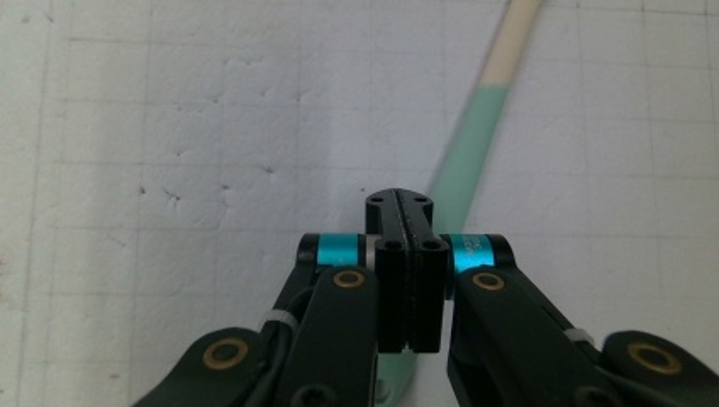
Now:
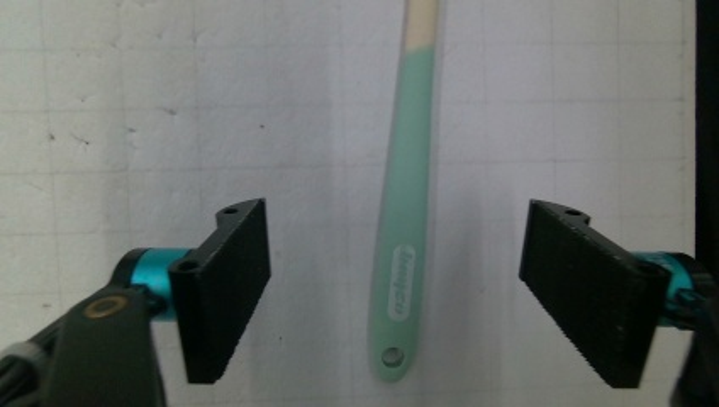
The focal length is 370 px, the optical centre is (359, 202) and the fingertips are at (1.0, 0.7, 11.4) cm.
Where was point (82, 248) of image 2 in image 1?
[161, 312]
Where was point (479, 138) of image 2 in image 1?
[581, 210]
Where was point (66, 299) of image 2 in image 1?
[138, 369]
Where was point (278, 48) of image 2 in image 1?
[383, 111]
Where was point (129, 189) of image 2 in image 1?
[218, 249]
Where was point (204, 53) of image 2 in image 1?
[307, 113]
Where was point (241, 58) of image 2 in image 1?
[344, 120]
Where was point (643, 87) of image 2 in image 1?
out of view
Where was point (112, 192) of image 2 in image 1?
[200, 252]
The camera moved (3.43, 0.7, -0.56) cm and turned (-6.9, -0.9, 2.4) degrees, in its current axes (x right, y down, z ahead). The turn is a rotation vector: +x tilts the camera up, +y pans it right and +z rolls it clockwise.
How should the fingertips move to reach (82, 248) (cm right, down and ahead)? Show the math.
Match in image 1: (161, 312)
Lens distortion: small
With the camera's turn undone = (161, 312) rotated by (6.9, 0.9, -2.4) degrees = (178, 272)
Shift in x = 178 - 82 = 96 px
Pixels from centre = 178 - 359 = -181 px
Depth = (focal length * move right - pixels from centre * move ahead) / shift = (370 * 3.43 - (-181) * (-0.56)) / 96 = (1269.1 - 101.36) / 96 = 1167.74 / 96 = 12.2 cm
Right of the camera ~ -9.3 cm
Down from the camera ~ 1.5 cm
From the fingertips = (right, down, depth) - fingertips = (-9.3, 1.5, 12.2) - (1.0, 0.7, 11.4) = (-10.3, 0.8, 0.8) cm
Between the fingers? no
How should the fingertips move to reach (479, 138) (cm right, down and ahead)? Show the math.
Match in image 1: (581, 210)
Lens distortion: small
With the camera's turn undone = (581, 210) rotated by (6.9, 0.9, -2.4) degrees = (590, 156)
Shift in x = 590 - 479 = 111 px
Pixels from centre = 590 - 359 = 231 px
Depth = (focal length * move right - pixels from centre * move ahead) / shift = (370 * 3.43 - 231 * (-0.56)) / 111 = (1269.1 - (-129.36)) / 111 = 1398.46 / 111 = 12.6 cm
Right of the camera = (x - centre x) * depth / focal length = (479 - 359) * 12.6 / 370 = 4.1 cm
Down from the camera = (y - centre y) * depth / focal length = (138 - 202) * 12.6 / 370 = -2.2 cm
From the fingertips = (right, down, depth) - fingertips = (4.1, -2.2, 12.6) - (1.0, 0.7, 11.4) = (3.1, -2.9, 1.2) cm
Between the fingers? no
